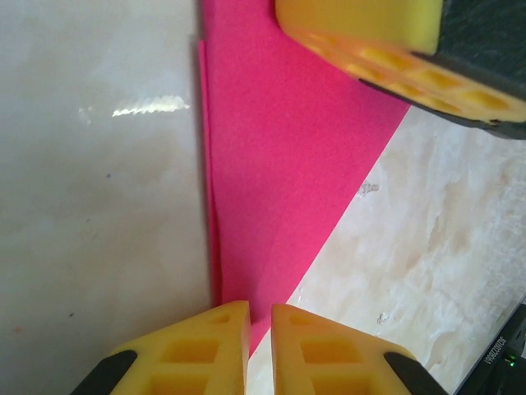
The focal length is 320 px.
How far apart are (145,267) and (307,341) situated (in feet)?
0.13

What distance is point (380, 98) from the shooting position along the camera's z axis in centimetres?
11.2

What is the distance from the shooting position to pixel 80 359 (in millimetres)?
69

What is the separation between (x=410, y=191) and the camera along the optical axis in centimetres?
14.5

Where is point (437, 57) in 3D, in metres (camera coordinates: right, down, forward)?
(0.028, -0.022, 0.050)

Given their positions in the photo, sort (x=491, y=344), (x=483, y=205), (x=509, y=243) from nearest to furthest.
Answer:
1. (x=483, y=205)
2. (x=509, y=243)
3. (x=491, y=344)

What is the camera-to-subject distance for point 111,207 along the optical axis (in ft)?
0.22

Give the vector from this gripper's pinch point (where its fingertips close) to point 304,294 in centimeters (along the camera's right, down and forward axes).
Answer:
(1.6, -0.1, 1.9)

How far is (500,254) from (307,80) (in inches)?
10.48

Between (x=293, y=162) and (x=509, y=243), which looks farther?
(x=509, y=243)

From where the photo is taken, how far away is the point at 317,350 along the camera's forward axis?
2.84 inches

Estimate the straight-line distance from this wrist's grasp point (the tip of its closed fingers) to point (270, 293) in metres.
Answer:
0.009

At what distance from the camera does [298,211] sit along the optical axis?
0.329ft

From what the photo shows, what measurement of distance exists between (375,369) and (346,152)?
0.227ft

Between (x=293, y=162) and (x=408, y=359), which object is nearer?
(x=408, y=359)

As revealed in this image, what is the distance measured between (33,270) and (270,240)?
0.06 m

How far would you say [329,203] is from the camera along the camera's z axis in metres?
0.11

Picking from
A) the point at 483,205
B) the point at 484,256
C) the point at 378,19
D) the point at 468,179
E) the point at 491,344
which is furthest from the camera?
the point at 491,344

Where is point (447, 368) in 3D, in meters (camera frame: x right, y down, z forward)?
(0.143, 0.126, 0.240)

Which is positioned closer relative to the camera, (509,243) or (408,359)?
(408,359)

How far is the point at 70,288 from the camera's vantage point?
6.5cm

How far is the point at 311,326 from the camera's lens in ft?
0.24

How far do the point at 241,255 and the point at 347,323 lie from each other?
72 mm

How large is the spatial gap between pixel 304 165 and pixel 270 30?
0.04 metres

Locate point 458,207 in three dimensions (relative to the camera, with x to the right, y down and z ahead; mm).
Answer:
(116, 4, 185)

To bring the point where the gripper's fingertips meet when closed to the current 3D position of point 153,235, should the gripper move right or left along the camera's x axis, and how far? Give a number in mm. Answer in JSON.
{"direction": "left", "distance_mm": 24}

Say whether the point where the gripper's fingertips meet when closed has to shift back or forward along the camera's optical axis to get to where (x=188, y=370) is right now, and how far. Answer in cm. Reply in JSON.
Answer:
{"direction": "back", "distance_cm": 3.5}
